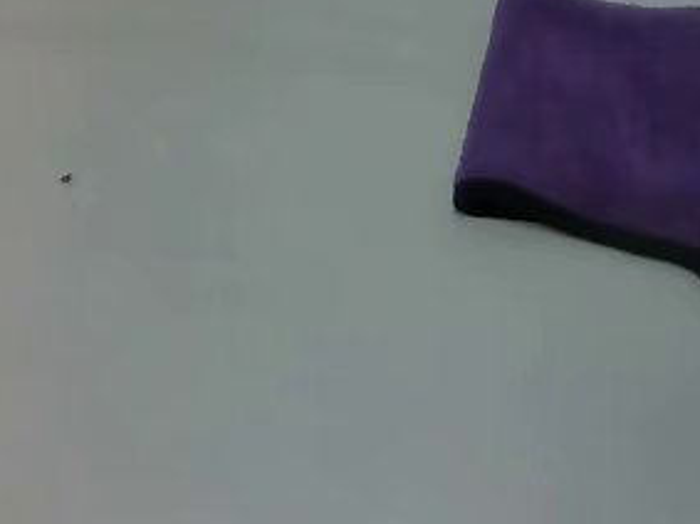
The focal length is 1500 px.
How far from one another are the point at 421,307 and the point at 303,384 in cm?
5.4

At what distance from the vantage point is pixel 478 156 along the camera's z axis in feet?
1.884

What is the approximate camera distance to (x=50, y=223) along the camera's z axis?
59.5 centimetres

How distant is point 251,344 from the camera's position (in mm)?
559

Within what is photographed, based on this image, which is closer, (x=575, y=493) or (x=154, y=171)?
(x=575, y=493)

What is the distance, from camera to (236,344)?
1.837ft

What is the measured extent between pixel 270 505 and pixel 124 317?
0.316 feet

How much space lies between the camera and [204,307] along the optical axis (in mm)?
570

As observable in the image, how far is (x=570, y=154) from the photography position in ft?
1.882

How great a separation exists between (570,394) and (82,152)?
22.0cm

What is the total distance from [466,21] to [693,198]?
0.456 ft

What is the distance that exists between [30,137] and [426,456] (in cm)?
21.4

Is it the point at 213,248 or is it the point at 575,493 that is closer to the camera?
the point at 575,493

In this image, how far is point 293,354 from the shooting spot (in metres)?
0.555

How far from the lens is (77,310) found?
57.3cm

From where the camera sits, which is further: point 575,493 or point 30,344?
point 30,344

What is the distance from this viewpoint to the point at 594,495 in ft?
1.690

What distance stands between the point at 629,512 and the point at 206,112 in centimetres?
24.0

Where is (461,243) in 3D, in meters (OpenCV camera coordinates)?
(0.043, -0.007, 0.577)

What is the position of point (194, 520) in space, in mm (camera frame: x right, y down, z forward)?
(-53, 89, 522)

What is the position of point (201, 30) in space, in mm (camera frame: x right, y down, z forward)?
(-62, -97, 647)
